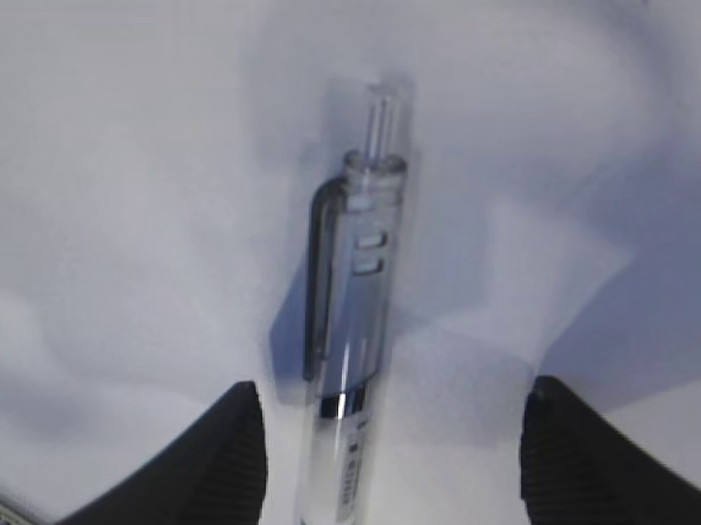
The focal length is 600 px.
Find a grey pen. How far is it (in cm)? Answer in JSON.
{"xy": [356, 211], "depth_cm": 10.1}
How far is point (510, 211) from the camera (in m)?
0.11
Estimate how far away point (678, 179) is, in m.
0.10
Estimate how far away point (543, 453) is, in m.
0.10
